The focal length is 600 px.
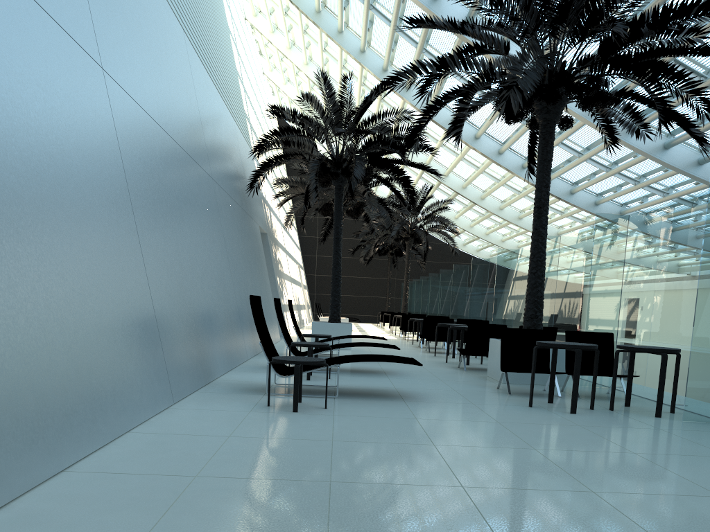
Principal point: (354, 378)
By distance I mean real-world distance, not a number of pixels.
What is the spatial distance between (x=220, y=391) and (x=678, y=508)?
5055 millimetres

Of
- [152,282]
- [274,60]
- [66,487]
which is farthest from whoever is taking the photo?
[274,60]

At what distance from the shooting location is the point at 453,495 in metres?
3.56

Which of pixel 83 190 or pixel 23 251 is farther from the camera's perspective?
pixel 83 190

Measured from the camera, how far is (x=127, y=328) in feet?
17.1

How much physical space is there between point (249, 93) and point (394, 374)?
1606 centimetres

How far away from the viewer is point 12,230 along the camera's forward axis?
3.57 meters

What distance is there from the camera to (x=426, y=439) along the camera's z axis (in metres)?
5.06

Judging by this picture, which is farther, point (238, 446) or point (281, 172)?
point (281, 172)

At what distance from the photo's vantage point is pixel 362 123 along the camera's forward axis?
14.8 meters

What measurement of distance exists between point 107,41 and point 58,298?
3.51 meters

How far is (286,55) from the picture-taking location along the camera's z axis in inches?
1021

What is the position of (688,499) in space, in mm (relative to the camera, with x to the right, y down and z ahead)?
(2048, 745, 3708)

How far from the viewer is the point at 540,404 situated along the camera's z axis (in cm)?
739

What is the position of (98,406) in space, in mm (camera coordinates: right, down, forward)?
(-1838, 200, 4324)

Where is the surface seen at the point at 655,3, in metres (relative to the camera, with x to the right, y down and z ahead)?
(5.21, -6.51, 10.48)

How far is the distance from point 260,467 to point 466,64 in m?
8.03

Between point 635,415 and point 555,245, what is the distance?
6.01 meters

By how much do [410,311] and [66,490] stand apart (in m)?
32.0

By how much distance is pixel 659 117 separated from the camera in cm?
811

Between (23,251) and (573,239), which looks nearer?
(23,251)

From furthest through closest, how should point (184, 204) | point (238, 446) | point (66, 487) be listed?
point (184, 204), point (238, 446), point (66, 487)

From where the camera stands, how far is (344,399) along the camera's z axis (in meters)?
7.03
